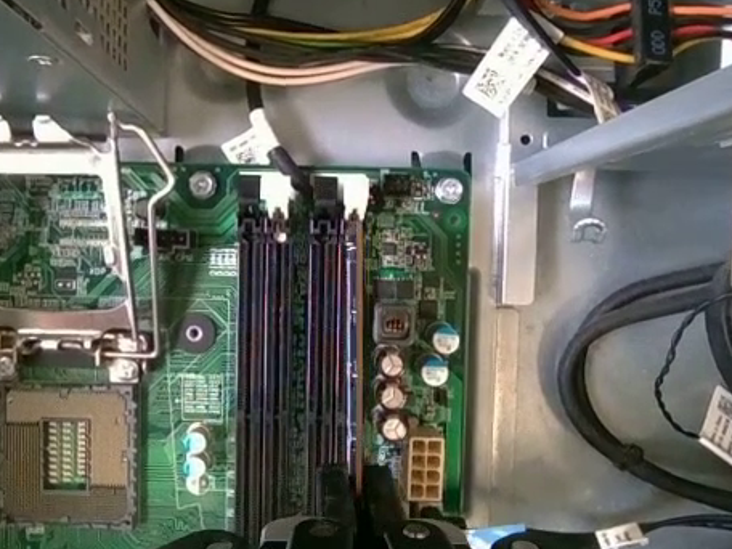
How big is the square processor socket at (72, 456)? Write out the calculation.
Physical size ≈ 3.9 cm
Endpoints: (0, 456), (134, 456)
Apparent size = 134 − 0 = 134 px
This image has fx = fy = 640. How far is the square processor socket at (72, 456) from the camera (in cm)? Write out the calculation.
Distance = focal length × physical size ÷ apparent size = 640 × 3.9 ÷ 134 = 18.6 cm
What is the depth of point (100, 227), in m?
0.184
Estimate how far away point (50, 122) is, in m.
0.155
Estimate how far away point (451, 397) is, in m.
0.189
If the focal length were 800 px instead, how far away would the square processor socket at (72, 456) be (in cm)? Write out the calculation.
Distance = focal length × physical size ÷ apparent size = 800 × 3.9 ÷ 134 = 23.3 cm
